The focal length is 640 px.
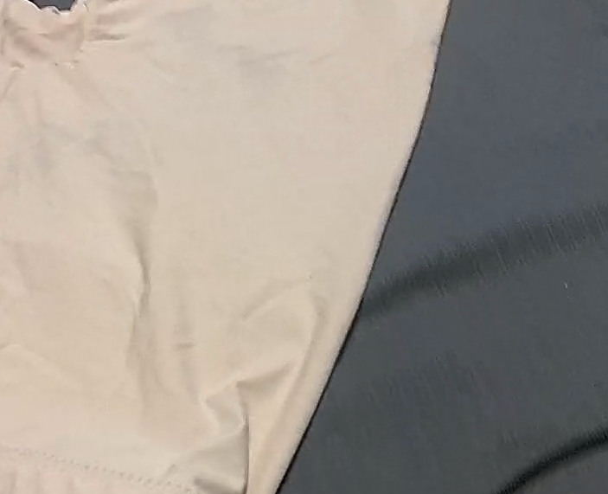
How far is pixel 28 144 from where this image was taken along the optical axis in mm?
265

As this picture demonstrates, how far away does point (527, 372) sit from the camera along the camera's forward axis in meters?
0.19

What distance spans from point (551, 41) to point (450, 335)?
0.714ft

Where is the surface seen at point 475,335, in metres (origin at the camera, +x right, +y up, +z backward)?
(0.056, -0.027, -0.201)

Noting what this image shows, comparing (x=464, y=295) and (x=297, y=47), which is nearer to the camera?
(x=464, y=295)

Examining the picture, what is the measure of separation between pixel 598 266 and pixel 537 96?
0.11 meters

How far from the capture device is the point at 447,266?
0.22m

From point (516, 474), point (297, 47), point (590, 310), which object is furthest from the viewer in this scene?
point (297, 47)

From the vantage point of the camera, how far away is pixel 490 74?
30.4cm

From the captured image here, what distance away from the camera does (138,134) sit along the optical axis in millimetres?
266

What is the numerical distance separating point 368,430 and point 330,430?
0.44 inches

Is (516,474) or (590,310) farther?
(590,310)

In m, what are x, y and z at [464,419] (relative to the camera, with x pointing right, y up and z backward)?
(0.049, -0.049, -0.180)

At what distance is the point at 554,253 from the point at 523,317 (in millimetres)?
35

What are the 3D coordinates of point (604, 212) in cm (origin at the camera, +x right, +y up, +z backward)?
(12.4, 2.0, -24.3)

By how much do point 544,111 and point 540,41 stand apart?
6.7 centimetres

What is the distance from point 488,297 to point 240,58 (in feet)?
0.55

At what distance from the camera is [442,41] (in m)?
0.32

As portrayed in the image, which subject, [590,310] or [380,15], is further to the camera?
[380,15]

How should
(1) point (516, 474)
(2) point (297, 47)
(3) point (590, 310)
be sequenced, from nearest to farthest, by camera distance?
(1) point (516, 474) → (3) point (590, 310) → (2) point (297, 47)

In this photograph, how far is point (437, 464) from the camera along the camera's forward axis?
17.0 centimetres

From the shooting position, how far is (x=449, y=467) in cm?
16.9

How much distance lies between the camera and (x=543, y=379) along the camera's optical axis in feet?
0.62
